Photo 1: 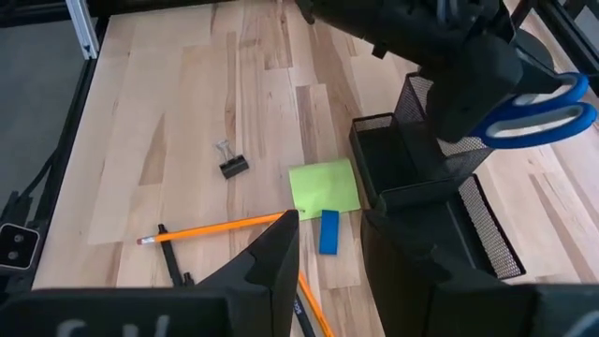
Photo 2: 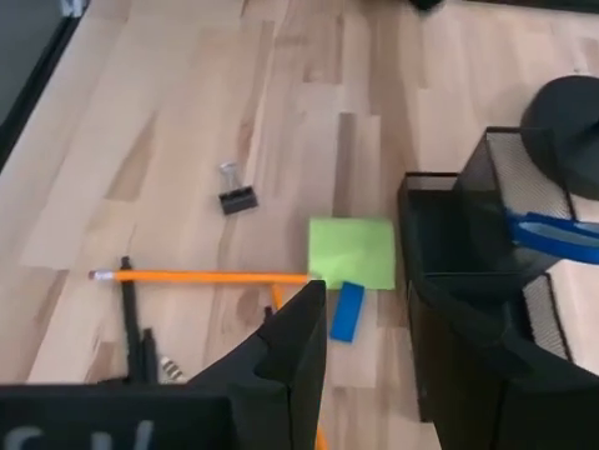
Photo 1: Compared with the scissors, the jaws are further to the left in the image.
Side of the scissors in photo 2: right.
